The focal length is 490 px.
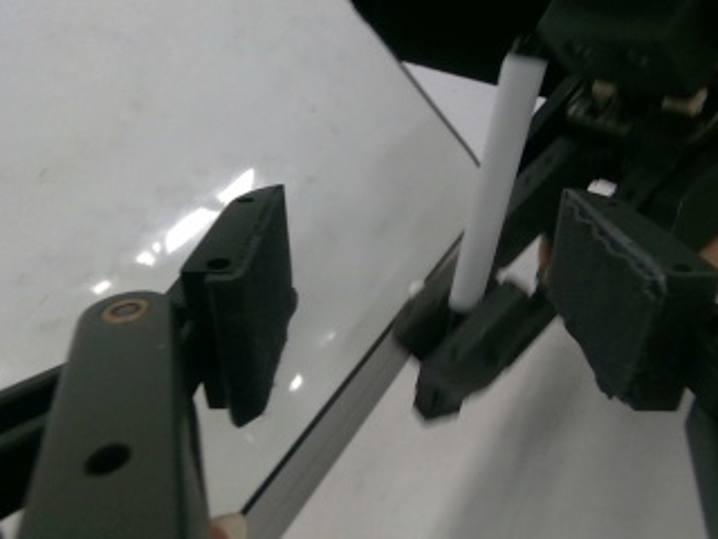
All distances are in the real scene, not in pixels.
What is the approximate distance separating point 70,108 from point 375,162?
0.145 m

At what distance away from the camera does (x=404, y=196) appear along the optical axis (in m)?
0.280

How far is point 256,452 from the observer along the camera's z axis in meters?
0.201

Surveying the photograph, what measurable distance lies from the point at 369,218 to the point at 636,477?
181 mm

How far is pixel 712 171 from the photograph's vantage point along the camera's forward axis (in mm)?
127

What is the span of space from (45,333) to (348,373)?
121mm

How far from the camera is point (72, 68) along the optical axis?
209mm

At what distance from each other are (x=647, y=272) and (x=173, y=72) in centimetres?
22.4

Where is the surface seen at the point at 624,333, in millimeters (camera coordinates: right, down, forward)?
(45, 11, 79)

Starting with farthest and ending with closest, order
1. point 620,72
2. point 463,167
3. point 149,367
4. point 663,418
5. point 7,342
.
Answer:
1. point 463,167
2. point 663,418
3. point 7,342
4. point 620,72
5. point 149,367

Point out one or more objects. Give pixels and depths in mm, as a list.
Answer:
- marker (494,178): 134 mm

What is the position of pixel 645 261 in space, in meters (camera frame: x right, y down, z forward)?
(0.046, -0.001, 0.074)

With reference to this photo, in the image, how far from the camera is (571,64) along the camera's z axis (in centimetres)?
14.9

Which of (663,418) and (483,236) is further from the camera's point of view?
(663,418)

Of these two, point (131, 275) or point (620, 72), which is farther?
point (131, 275)

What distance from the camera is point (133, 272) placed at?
0.650 feet

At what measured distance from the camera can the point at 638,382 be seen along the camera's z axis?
76mm

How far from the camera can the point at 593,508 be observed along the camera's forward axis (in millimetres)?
211
